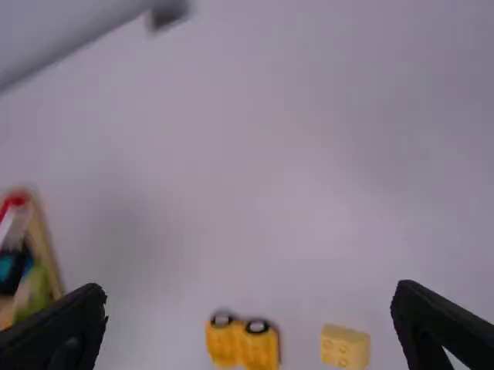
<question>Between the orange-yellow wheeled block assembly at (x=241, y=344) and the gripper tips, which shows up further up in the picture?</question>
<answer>In the picture, the gripper tips appear further up.</answer>
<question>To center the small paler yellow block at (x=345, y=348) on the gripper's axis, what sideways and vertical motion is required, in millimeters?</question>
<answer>To line the gripper up with the small paler yellow block at (x=345, y=348) in its own frame, it should move 99 millimeters to the right and 210 millimeters down.</answer>
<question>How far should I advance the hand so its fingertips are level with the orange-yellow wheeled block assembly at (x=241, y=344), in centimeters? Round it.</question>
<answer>About 17 centimeters, forward only.</answer>
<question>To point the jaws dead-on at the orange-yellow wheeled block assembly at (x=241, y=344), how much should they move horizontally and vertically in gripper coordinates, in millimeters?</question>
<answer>The gripper should go 10 millimeters to the left and 253 millimeters down.</answer>
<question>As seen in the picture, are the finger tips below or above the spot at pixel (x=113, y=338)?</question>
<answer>In the picture, the finger tips are above the spot at pixel (x=113, y=338).</answer>
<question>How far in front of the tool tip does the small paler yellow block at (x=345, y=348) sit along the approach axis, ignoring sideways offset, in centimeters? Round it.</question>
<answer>Close to 14 centimeters.</answer>
